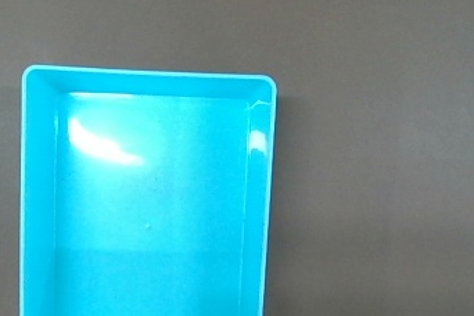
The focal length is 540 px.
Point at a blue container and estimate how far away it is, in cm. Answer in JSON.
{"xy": [146, 165], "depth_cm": 61.8}
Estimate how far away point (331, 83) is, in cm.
61.3
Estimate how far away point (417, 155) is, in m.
0.625
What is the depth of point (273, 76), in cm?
61.0
